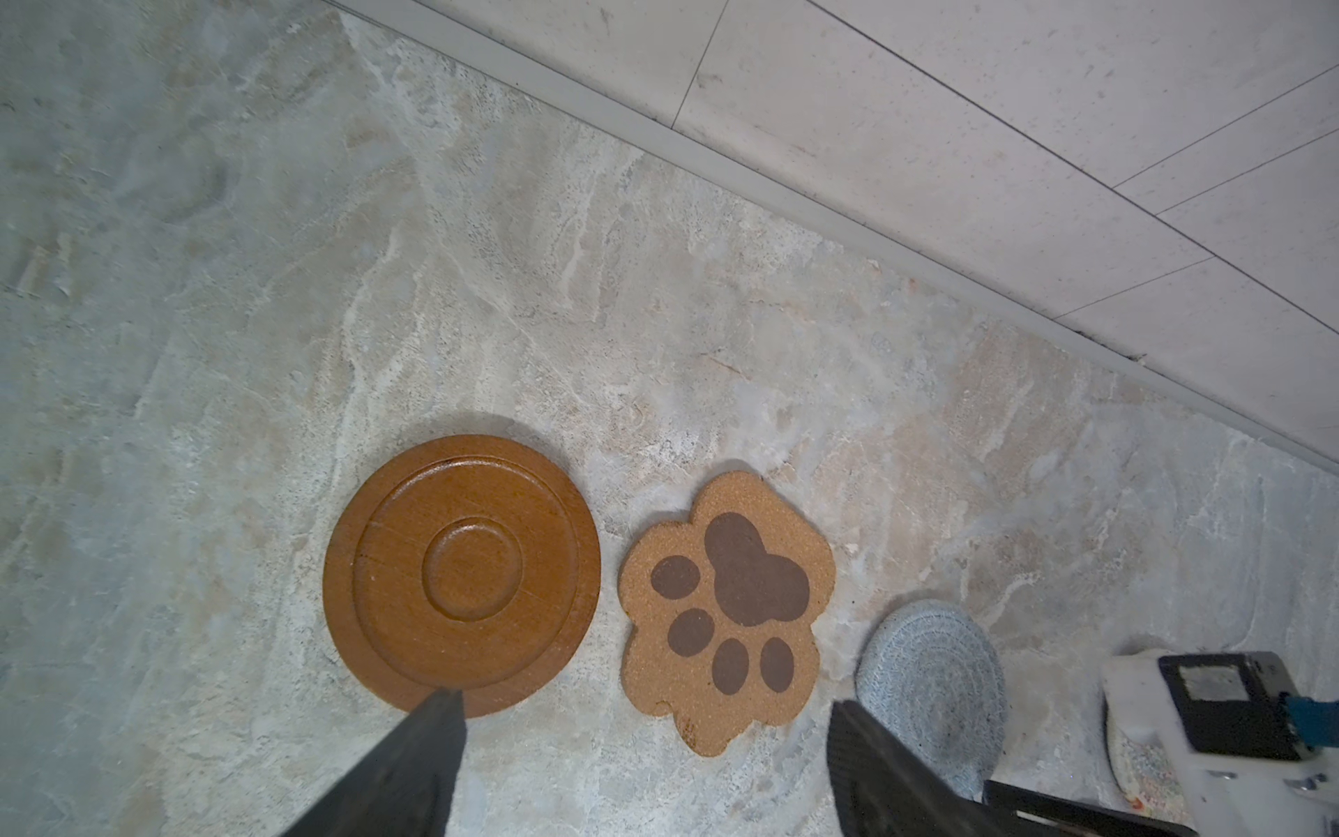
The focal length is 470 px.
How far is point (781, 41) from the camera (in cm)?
23.1
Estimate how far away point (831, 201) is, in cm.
31.1
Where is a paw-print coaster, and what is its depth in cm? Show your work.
Position in the image: (722, 579)
Endpoints: (641, 711), (811, 527)
Span in the image = sqrt((811 - 641)^2 + (711 - 527)^2) = 251 px
True span: about 12.2 cm
Distance = focal length * true span / span in the image = 470 * 12.2 / 251 = 22.8 cm
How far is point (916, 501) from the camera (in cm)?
28.7
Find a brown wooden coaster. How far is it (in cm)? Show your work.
Position in the image: (462, 556)
Endpoints: (326, 561), (598, 588)
Span in the image = sqrt((598 - 326)^2 + (588 - 561)^2) = 273 px
True span: about 10.9 cm
Distance = focal length * true span / span in the image = 470 * 10.9 / 273 = 18.8 cm
